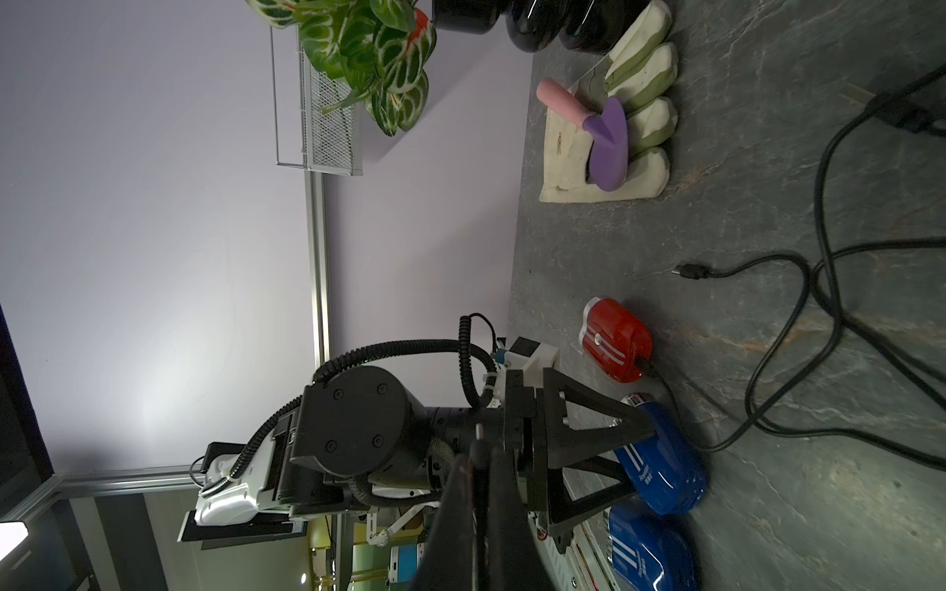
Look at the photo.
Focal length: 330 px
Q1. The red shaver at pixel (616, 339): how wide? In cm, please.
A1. 6.1

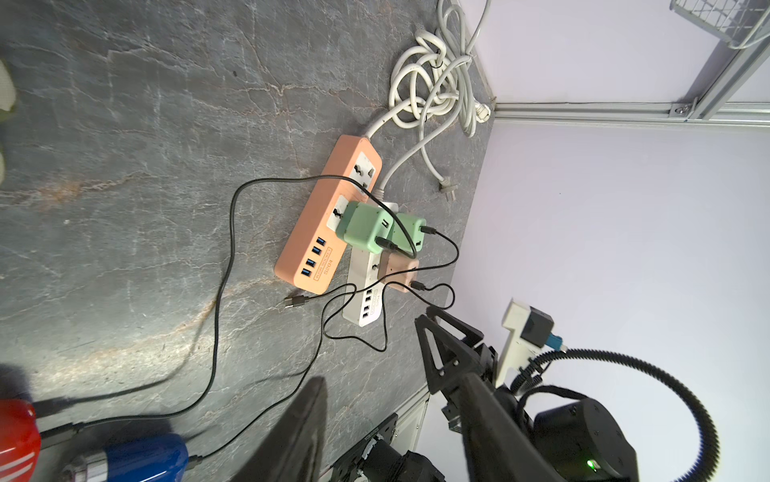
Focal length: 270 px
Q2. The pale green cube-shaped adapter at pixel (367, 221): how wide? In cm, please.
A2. 5.1

